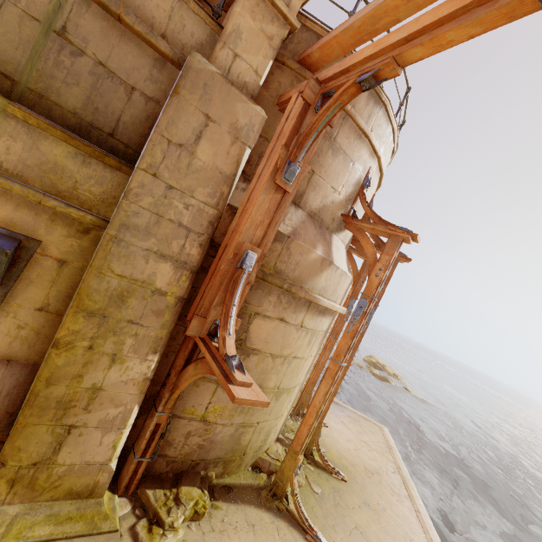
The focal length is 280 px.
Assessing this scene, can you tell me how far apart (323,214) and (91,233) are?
344 cm

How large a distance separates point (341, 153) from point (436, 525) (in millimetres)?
13536

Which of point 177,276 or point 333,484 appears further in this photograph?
point 333,484

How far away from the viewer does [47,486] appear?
9.56 feet

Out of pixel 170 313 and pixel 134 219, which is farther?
pixel 170 313

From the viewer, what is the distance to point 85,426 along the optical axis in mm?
3028

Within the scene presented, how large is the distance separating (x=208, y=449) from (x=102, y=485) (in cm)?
145

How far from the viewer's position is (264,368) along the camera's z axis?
14.6 feet

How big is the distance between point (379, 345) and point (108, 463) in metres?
83.3

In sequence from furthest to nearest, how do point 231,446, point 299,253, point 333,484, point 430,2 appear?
point 333,484 > point 231,446 > point 299,253 > point 430,2

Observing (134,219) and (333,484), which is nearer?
(134,219)

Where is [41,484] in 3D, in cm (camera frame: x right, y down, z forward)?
(-237, 221, 289)

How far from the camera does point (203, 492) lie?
3982 millimetres

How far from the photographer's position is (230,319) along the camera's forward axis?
3074mm

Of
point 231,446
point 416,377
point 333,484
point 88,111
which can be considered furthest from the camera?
point 416,377

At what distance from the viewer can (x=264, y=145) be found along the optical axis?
4.17 metres

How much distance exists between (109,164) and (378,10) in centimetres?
332

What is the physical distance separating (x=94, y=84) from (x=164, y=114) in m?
0.80

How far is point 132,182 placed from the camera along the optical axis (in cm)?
300

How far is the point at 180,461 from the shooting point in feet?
13.4

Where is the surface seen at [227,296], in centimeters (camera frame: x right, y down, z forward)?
(-50, 29, 320)

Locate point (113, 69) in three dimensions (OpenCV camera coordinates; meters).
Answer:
(-1.74, -2.23, 3.05)

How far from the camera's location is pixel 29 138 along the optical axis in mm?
2713
